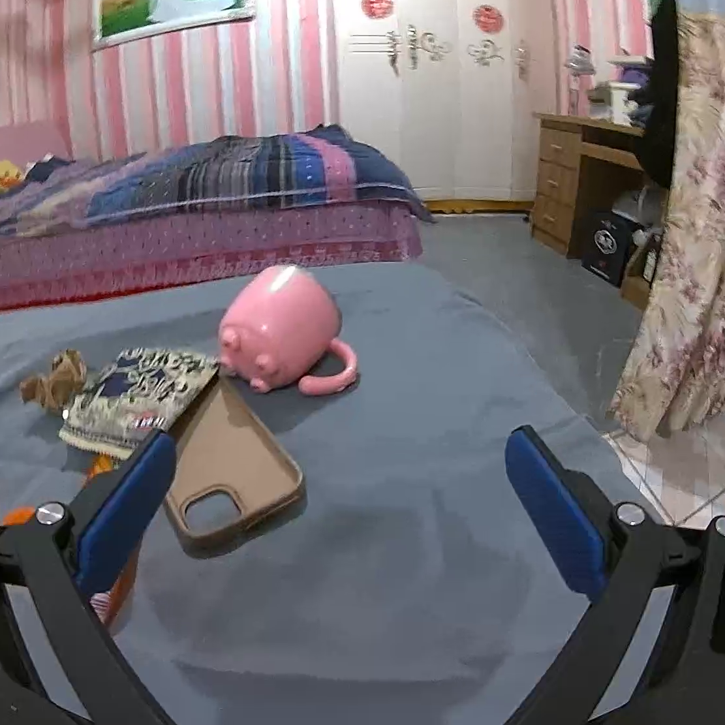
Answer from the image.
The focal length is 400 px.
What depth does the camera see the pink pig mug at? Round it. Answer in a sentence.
It's roughly 27 cm from the lens.
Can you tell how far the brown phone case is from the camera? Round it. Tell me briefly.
Looks like 22 cm.
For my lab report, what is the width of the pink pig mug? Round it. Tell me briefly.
Somewhere near 9 cm.
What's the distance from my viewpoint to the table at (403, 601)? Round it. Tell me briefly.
About 15 cm.
